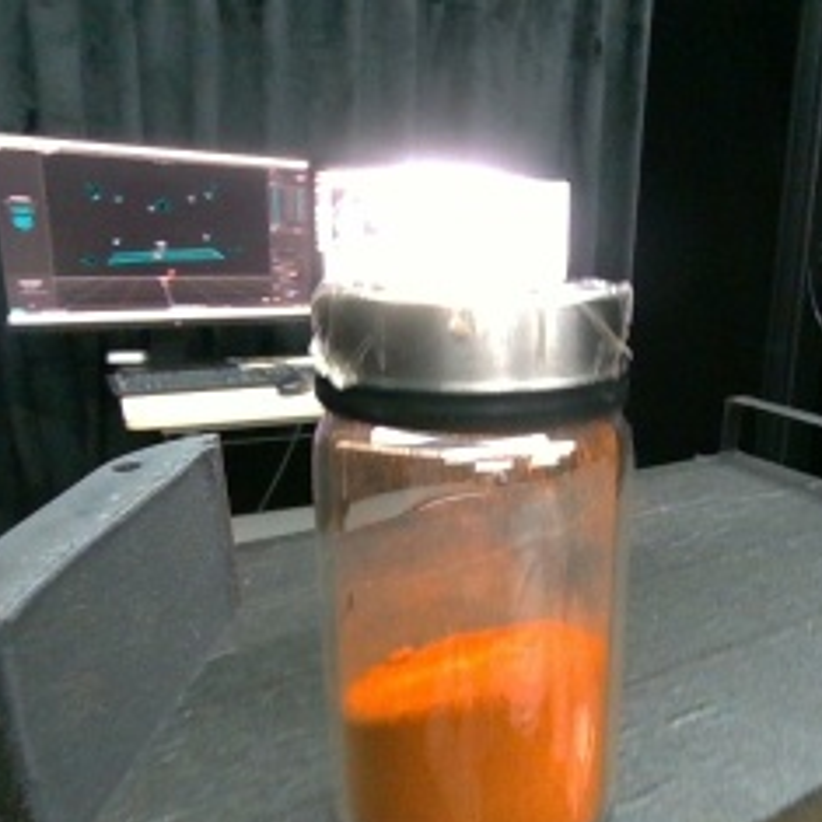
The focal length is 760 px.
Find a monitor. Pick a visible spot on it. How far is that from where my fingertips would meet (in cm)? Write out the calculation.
Where the fingertips would meet: at (589, 471), depth ≈ 11.4 cm
Monitor: at (155, 236), depth ≈ 146.0 cm
Forward = object depth - fingertip depth = 146.0 - 11.4 = 134.6 cm
Right of the fingertips ≈ -72.3 cm
Down from the fingertips ≈ -36.6 cm
Distance = √(forward² + right² + down²) = √(134.6² + (-72.3)² + (-36.6)²) = 157.1 cm
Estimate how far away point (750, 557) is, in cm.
25.2
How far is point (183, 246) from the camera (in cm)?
149.5
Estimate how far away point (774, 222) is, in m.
1.412
